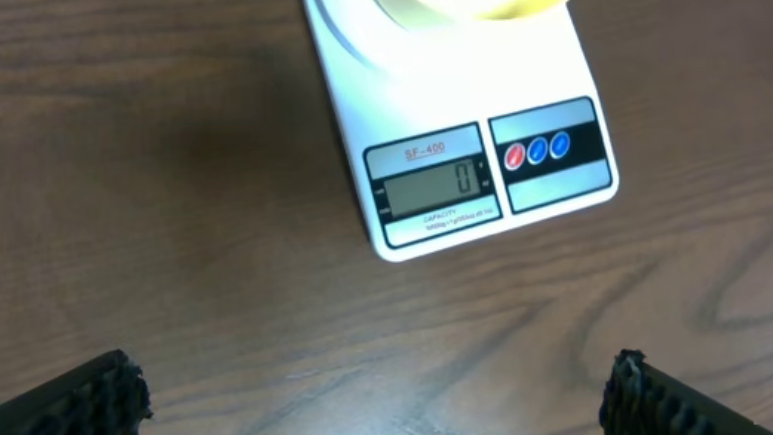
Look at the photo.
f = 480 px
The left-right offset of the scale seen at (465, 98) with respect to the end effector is 4.8 centimetres right.
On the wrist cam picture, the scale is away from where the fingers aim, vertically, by 1.4 centimetres up.
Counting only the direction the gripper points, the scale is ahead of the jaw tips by 19.6 centimetres.
